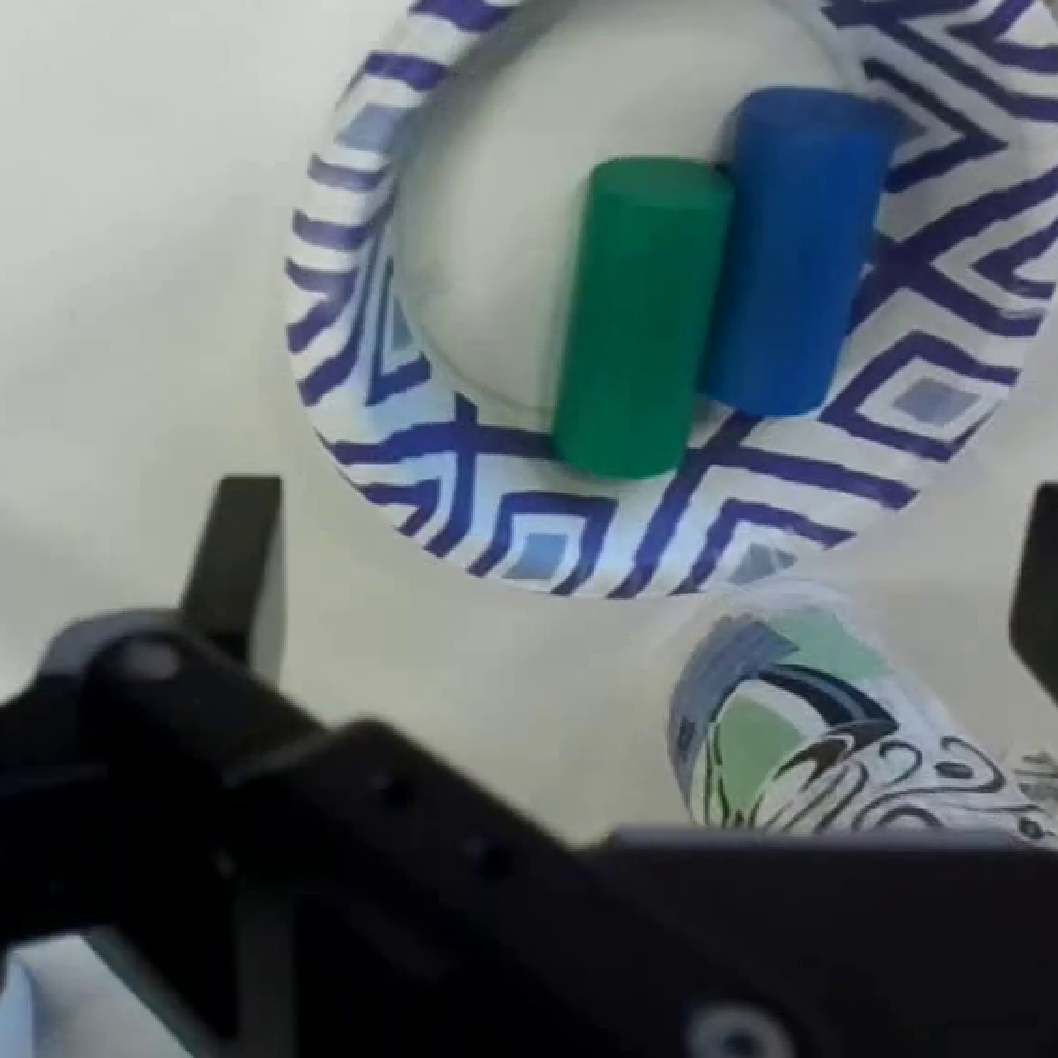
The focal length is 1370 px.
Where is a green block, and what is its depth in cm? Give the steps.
Pixel: (657, 195)
Endpoints: (615, 477), (665, 158)
Size in pixels = sqrt((665 - 615)^2 + (477 - 158)^2) = 323 px
Actual size: about 6.7 cm
Distance = focal length * actual size / size in pixels = 1370 * 6.7 / 323 = 28.4 cm
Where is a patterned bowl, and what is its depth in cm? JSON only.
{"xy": [941, 32], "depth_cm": 24.5}
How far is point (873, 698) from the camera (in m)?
0.307
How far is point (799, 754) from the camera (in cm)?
29.4
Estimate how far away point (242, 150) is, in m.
0.262
